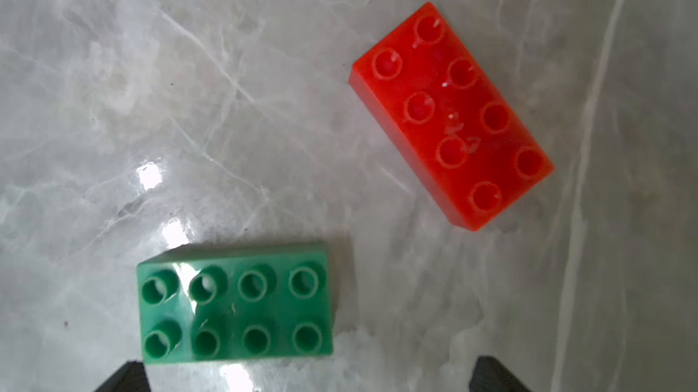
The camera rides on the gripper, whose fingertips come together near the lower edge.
in gripper frame, up/down to the dark green eight-stud brick near (233, 304)? (Unit: mm)
Answer:
2 millimeters up
Break down the path from the hand to the red eight-stud brick near (453, 114) into its three gripper-frame parts. (Unit: mm)
Answer:
47 millimeters right / 54 millimeters up / 47 millimeters forward
Tell me the along-axis distance from the gripper's tips to the dark green eight-stud brick near (233, 304). (Unit: mm)
Answer:
approximately 24 millimeters
Does aligning the hand with the dark green eight-stud brick near (233, 304) involve moving right?
Answer:
no
